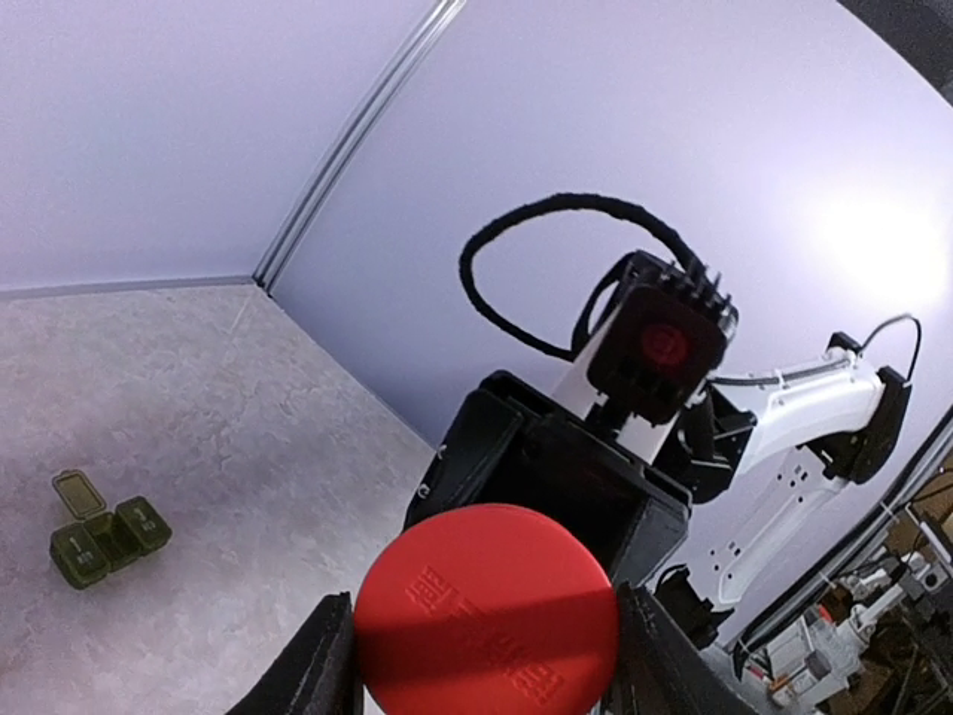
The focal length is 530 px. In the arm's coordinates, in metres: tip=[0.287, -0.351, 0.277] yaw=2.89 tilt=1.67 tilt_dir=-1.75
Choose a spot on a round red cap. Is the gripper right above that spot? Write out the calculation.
Round red cap: pixel (487, 611)
Going straight down, the gripper lands at: (484, 618)
Offset right in the image: about -0.007 m
Offset up in the image: about -0.009 m
Image right, in the arm's axes = (cos(yaw), sin(yaw)) = (cos(2.89), sin(2.89)) = (-0.969, 0.249)
Image up, in the arm's axes = (-sin(yaw), cos(yaw)) = (-0.249, -0.969)
Move = offset right * image right + offset up * image up = -0.007 * (-0.969, 0.249) + (-0.009) * (-0.249, -0.969) = (0.009, 0.007) m
Target = tip + move = (0.287, -0.351) + (0.009, 0.007) = (0.296, -0.344) m
Length of the move = sqrt(0.009^2 + 0.007^2) = 0.011 m
Lined up (within 0.02 m)? 0.011 < 0.02, so yes
